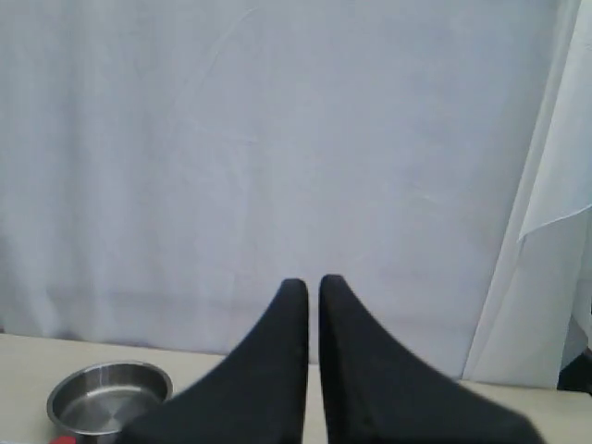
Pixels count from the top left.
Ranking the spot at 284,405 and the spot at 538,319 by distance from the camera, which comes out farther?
the spot at 538,319
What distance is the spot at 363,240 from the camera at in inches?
33.5 inches
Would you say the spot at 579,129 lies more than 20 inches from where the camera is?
yep
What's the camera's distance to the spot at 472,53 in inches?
29.7 inches
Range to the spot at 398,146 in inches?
31.6 inches
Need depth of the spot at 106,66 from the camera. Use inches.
31.4 inches
